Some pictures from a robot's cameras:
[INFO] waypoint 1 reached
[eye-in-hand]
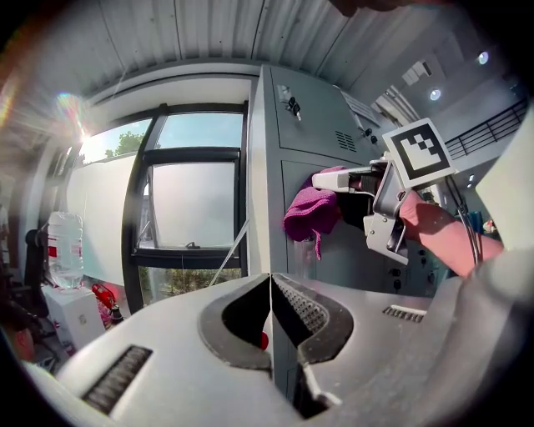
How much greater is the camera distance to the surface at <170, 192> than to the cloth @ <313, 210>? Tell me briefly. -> 0.750 m, approximately.
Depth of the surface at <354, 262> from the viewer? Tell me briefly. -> That's 0.232 m.
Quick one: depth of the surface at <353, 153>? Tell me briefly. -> 0.294 m or so.
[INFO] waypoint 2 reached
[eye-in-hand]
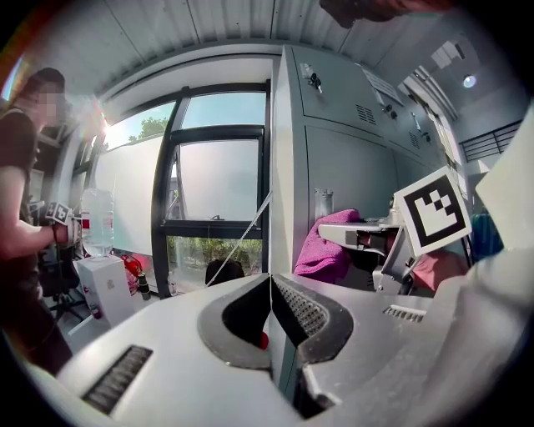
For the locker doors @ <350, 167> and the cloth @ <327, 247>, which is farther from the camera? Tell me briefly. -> The locker doors lies farther out.
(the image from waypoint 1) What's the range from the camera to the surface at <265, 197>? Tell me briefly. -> Somewhere near 0.219 m.
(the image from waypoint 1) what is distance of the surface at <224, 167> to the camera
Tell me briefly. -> I'd say 1.014 m.
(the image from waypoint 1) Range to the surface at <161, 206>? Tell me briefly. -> Somewhere near 0.903 m.
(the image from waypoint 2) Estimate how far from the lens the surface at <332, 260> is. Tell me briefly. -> Approximately 0.155 m.
